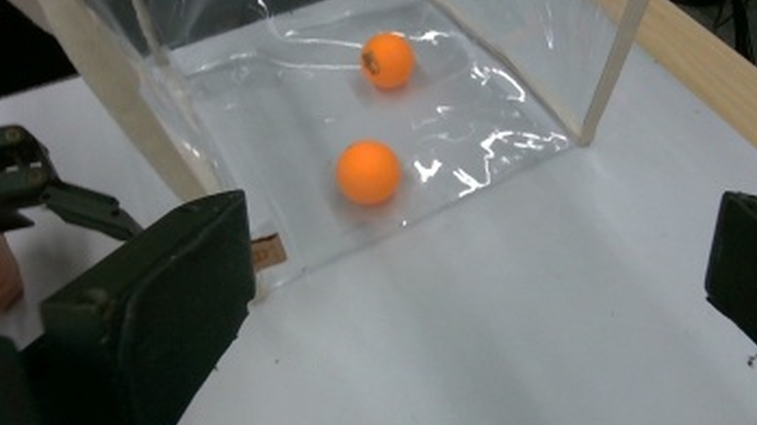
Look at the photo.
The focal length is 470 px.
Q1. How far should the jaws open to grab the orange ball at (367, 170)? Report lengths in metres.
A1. It measures about 0.038 m.

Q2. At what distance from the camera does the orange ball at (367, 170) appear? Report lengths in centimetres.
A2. The depth is 28.2 cm.

